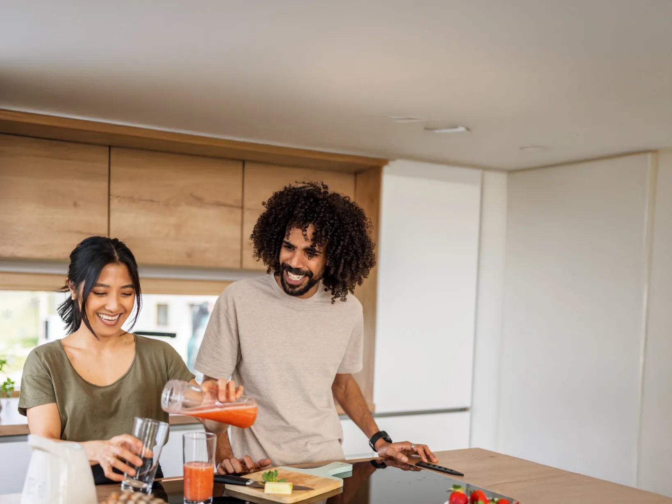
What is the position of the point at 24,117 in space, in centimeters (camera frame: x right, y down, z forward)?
(-137, -59, 334)

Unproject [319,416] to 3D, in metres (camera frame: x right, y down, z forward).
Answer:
(-0.05, 0.47, 2.22)

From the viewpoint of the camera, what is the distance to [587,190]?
4.55m

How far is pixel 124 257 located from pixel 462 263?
322cm

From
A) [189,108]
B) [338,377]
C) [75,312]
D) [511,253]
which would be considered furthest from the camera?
[511,253]

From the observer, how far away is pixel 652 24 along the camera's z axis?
86.2 inches

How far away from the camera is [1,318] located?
12.8ft

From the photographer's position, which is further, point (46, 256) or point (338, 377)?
point (46, 256)

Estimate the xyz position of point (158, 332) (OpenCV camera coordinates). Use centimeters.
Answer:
(-101, 46, 436)

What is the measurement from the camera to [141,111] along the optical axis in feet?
11.1

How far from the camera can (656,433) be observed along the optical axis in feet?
13.6

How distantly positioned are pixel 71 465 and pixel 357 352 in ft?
3.93

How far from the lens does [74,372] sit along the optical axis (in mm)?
1829

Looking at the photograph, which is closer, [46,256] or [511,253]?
[46,256]

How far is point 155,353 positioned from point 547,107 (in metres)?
2.01

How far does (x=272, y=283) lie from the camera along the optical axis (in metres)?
2.32

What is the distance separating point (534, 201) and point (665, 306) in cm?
105

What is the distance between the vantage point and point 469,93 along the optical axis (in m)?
3.03

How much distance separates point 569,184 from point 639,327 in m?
0.93

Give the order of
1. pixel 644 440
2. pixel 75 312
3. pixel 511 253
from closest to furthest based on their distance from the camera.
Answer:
pixel 75 312 → pixel 644 440 → pixel 511 253

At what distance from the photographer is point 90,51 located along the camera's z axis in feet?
8.17

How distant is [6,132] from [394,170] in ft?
6.98

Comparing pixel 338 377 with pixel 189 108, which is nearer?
pixel 338 377
